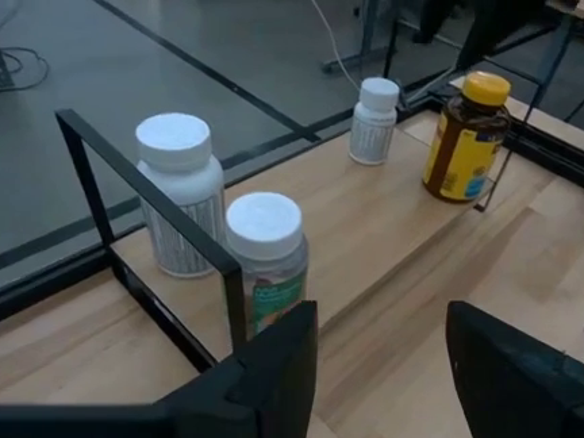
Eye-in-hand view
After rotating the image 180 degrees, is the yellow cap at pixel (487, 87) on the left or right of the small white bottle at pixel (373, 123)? left
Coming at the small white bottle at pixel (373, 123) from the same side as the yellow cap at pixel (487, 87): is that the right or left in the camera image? right
